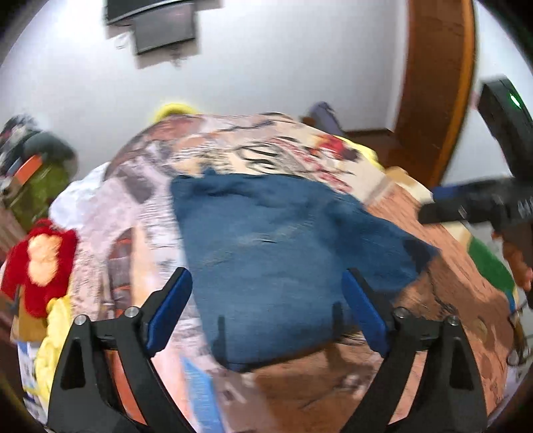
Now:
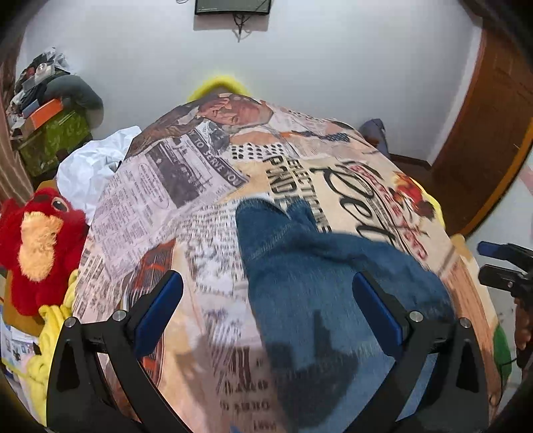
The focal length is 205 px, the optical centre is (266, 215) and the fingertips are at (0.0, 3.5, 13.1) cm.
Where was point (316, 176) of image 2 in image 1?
[232, 153]
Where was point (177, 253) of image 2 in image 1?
[137, 229]
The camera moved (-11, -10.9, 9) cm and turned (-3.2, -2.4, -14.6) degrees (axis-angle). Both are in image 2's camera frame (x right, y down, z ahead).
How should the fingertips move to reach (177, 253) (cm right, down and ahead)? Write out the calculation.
Same point in image 1: (137, 229)
Lens distortion: too large to triangulate
Depth ≈ 26.3 cm
Right of the camera ≈ -12.5 cm
Down from the camera ≈ 5.3 cm
Offset = (right, down, depth) - fingertips = (-12.5, 5.3, 26.3) - (0.0, 3.5, 13.1) = (-12.5, 1.8, 13.2) cm
Would closing now pinch that exact spot? no
